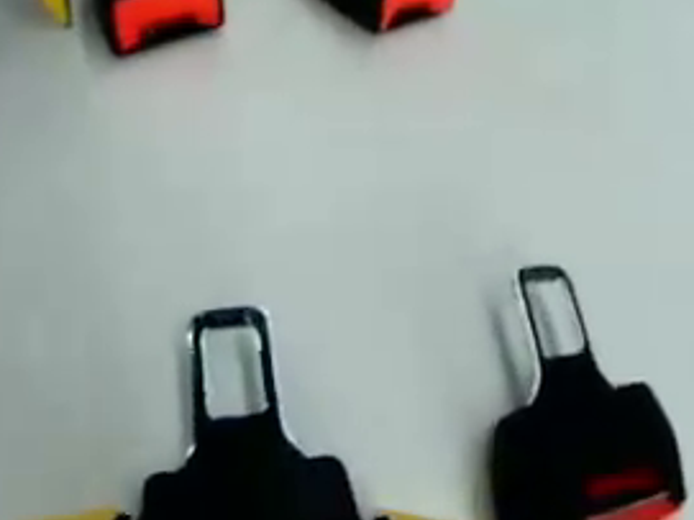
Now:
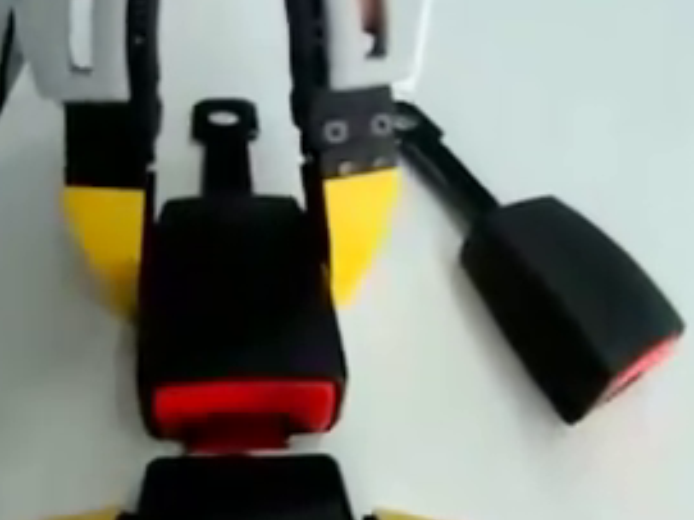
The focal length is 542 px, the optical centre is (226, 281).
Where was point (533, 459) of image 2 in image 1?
[349, 60]
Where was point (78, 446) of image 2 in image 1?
[31, 89]
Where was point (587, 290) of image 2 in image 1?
out of view
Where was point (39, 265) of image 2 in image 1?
out of view
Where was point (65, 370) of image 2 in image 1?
[21, 59]
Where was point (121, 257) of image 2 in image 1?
out of view
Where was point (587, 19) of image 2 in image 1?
out of view
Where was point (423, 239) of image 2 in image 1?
out of view
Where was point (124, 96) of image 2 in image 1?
out of view
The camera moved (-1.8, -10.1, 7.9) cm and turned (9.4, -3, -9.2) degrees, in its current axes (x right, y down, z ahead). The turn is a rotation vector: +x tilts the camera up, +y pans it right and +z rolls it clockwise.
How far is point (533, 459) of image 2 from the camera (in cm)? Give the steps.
In image 1: (349, 60)
Lens distortion: too large to triangulate
Depth by eye ≈ 13.6 cm
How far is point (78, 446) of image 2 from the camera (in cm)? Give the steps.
In image 1: (31, 89)
Lens distortion: too large to triangulate
Depth by eye ≈ 14.1 cm
